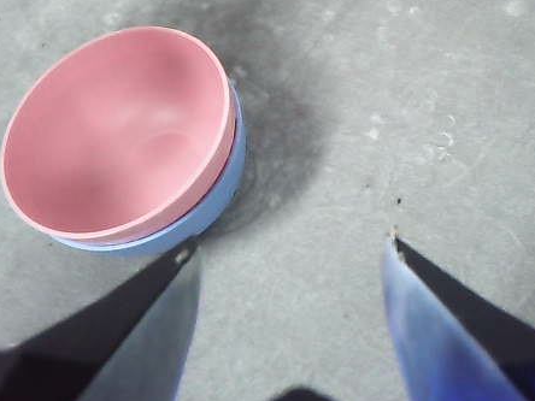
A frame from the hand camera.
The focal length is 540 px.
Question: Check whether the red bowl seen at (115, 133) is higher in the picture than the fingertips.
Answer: yes

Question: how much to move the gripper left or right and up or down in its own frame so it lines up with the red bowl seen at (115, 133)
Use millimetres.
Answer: left by 133 mm, down by 68 mm

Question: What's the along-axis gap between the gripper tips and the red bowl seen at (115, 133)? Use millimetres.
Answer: 279 mm

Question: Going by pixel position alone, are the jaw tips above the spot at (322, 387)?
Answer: yes

